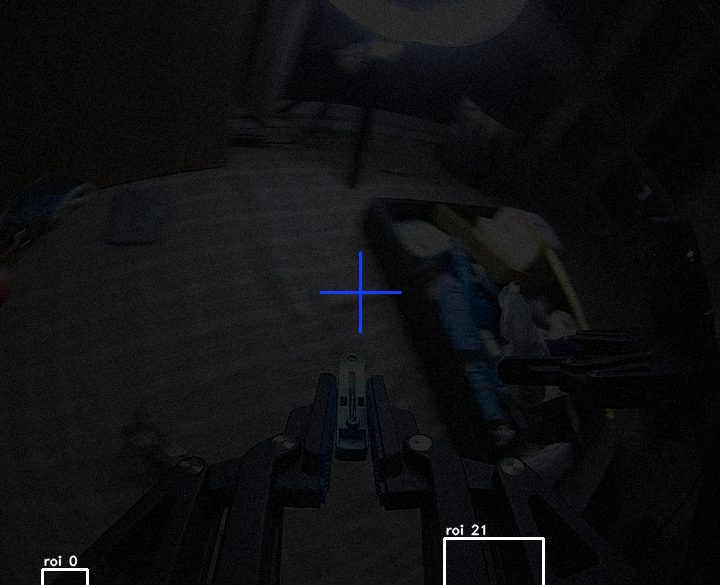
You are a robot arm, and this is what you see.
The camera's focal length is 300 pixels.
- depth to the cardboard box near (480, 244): 32.3cm
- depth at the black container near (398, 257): 30.3cm
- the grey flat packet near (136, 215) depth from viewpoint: 25.0cm
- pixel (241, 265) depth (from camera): 27.1cm
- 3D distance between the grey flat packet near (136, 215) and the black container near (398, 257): 28.2cm
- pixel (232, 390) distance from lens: 21.3cm
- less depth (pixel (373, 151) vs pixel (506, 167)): Pixel (373, 151)
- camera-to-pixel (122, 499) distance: 13.1cm
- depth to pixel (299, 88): 40.5cm
